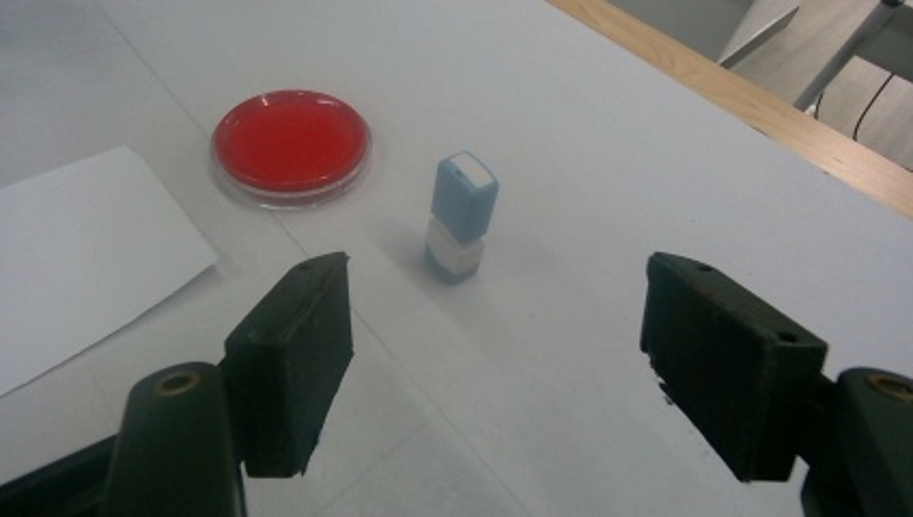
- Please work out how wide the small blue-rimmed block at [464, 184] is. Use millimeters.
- 24 mm.
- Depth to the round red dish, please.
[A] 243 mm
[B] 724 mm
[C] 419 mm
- [A] 243 mm
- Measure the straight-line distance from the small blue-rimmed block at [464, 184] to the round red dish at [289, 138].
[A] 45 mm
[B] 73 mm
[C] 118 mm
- [C] 118 mm
